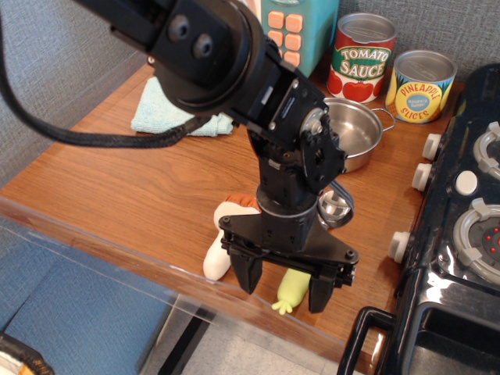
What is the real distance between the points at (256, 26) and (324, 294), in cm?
21.2
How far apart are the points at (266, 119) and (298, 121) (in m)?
0.020
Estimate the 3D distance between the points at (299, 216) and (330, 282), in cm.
6.4
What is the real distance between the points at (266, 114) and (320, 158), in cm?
7.1
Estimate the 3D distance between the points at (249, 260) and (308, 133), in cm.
13.7
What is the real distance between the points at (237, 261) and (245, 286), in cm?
3.2
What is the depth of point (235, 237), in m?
0.353
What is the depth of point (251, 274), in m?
0.369
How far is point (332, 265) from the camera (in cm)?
33.0
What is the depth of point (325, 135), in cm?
26.0
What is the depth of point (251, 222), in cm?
34.8
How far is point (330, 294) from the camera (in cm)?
33.6
